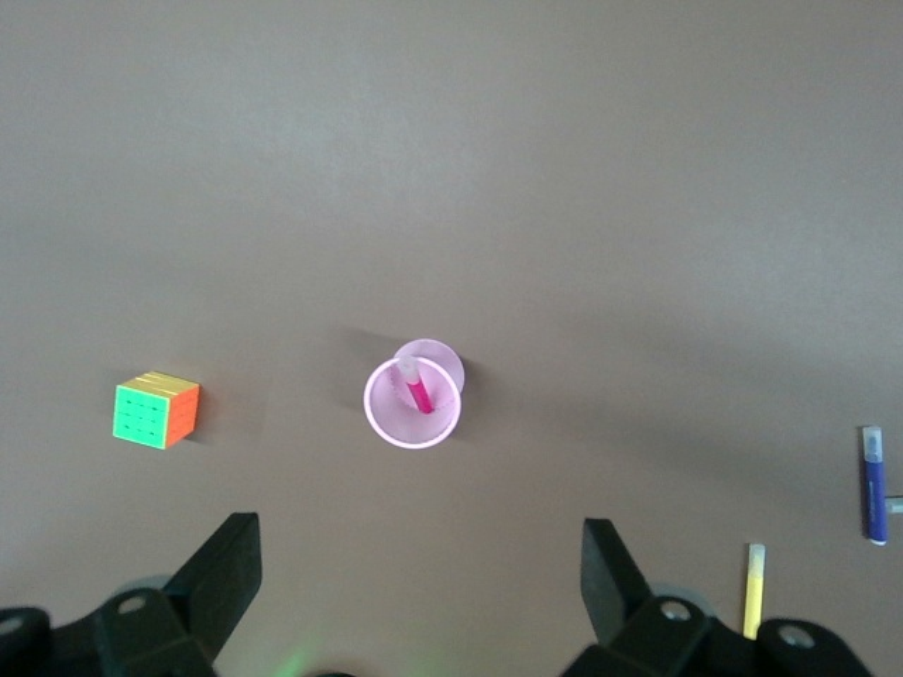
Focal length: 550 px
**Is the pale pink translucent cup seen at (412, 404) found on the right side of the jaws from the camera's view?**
No

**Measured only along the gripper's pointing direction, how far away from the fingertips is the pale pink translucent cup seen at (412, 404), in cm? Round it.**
43 centimeters

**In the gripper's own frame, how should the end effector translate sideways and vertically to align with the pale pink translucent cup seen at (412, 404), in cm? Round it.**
Left: 4 centimeters, down: 4 centimeters

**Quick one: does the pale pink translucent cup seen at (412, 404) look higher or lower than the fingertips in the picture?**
Higher

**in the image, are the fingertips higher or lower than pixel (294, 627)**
Higher

